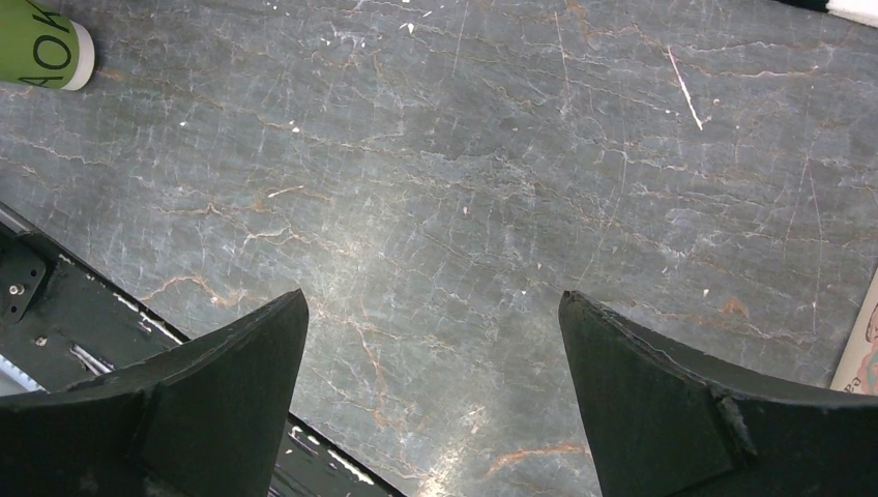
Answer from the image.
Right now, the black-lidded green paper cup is 44.1 cm from the gripper tips.
